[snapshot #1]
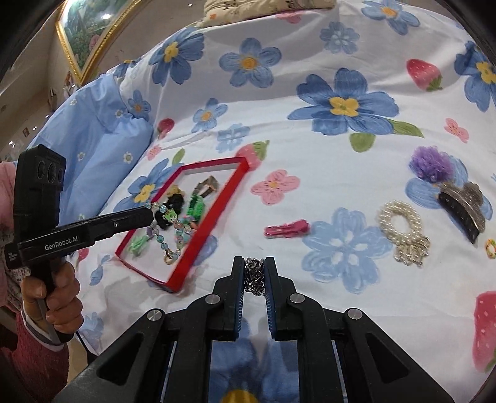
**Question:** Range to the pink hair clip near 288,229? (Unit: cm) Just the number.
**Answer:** 24

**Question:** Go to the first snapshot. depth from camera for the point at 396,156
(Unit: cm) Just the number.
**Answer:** 25

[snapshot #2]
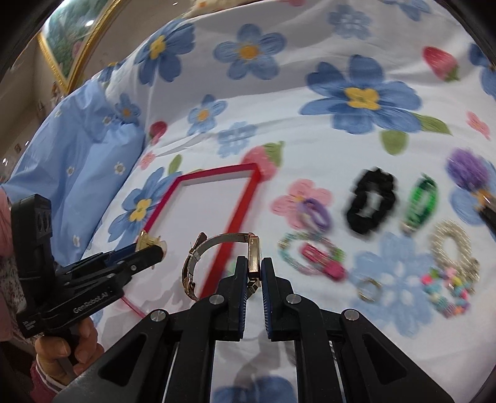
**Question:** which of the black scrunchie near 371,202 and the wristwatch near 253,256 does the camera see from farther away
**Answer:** black scrunchie

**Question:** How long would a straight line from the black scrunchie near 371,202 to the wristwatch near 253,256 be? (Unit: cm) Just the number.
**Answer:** 17

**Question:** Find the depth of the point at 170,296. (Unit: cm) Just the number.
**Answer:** 24

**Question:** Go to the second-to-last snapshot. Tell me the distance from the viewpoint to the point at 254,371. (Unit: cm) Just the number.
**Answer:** 13

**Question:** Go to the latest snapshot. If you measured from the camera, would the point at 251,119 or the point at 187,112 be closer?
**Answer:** point at 251,119

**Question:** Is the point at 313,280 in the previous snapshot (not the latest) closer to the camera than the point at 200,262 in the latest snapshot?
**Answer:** yes

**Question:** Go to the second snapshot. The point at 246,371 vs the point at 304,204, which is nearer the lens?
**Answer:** point at 246,371

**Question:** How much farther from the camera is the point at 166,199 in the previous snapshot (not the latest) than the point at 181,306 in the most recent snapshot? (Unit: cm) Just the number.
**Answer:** 20

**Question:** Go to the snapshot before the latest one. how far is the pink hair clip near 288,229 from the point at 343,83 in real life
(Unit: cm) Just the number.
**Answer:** 44

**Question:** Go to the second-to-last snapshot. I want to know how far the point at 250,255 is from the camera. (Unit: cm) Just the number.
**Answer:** 24

